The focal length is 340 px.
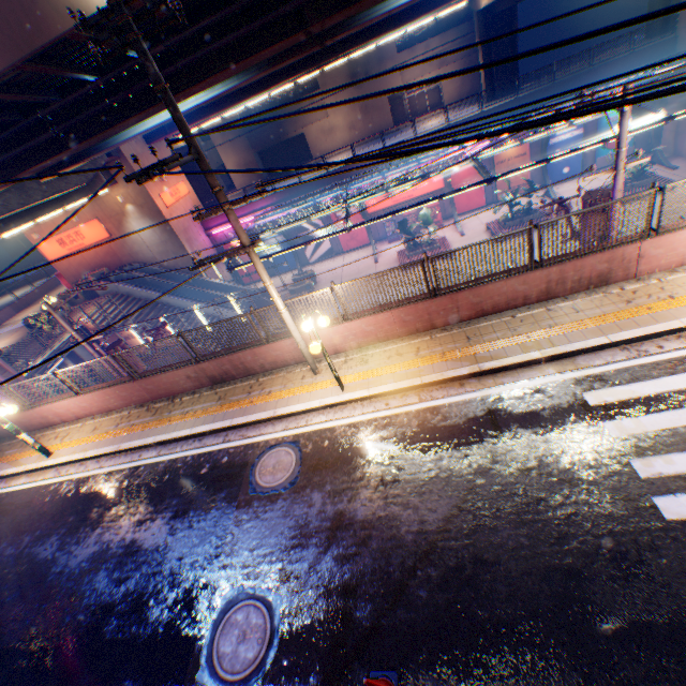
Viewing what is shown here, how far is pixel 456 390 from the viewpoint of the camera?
26.9ft

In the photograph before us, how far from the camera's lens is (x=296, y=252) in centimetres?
3188

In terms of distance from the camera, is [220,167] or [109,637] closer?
[109,637]

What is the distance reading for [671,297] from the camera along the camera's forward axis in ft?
25.7

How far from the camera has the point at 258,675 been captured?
529 cm

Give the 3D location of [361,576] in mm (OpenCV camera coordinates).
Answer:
(320, 3977, 5852)

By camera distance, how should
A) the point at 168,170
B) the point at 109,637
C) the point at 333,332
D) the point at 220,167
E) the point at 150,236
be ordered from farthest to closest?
the point at 220,167 > the point at 150,236 > the point at 333,332 > the point at 109,637 > the point at 168,170

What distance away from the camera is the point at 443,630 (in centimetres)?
495

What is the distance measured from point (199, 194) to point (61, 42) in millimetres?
32281

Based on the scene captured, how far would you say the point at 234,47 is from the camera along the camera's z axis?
10703mm

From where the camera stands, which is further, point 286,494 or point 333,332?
point 333,332

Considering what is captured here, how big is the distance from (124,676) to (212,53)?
15.4 m

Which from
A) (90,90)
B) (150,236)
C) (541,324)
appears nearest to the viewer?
(541,324)

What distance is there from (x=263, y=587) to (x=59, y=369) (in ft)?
34.3

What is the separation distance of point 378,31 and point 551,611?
98.9 feet

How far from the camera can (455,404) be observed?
311 inches

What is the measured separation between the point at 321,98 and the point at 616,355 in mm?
47324

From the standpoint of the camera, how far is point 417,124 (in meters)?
40.3

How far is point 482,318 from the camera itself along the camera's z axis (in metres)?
9.48

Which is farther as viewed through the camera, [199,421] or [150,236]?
[150,236]

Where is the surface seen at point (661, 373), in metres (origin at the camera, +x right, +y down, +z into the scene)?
(6.29, 0.60, 6.76)

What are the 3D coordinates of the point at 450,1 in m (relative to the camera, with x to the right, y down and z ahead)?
(6.80, -21.54, 21.64)

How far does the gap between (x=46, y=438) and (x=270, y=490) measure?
10.7 m
